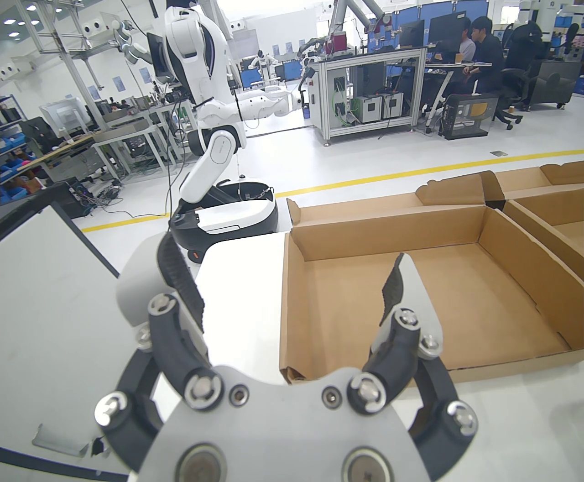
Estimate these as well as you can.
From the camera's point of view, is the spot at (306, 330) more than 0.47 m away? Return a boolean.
false
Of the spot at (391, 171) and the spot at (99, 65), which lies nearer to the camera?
the spot at (391, 171)
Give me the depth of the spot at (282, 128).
3.73 m
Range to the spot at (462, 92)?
2.43 m
